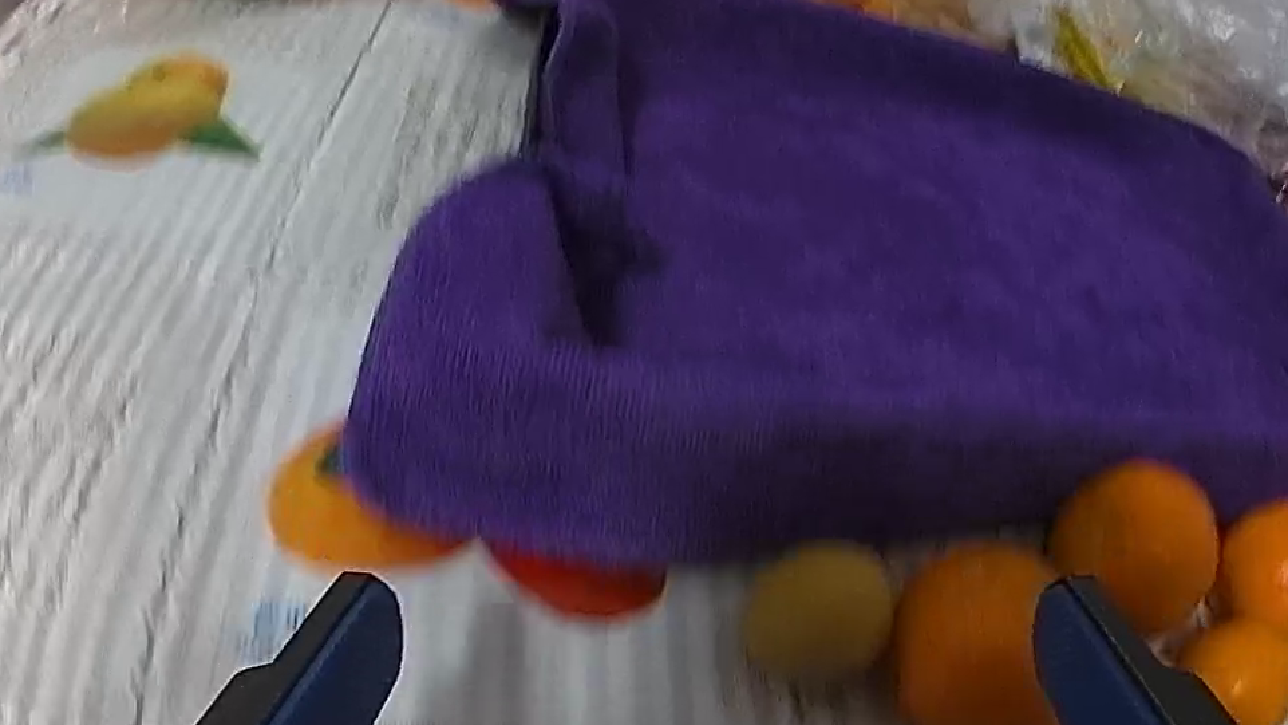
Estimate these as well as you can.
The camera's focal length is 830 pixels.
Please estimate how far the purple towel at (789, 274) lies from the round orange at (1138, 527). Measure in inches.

Looks like 4.6 inches.

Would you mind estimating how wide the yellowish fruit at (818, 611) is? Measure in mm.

About 27 millimetres, judging by the image.

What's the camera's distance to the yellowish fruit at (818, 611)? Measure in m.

Roughly 0.141 metres.

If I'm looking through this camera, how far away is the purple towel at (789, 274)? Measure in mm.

Roughly 229 millimetres from the viewpoint.

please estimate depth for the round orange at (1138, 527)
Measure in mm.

About 158 millimetres.

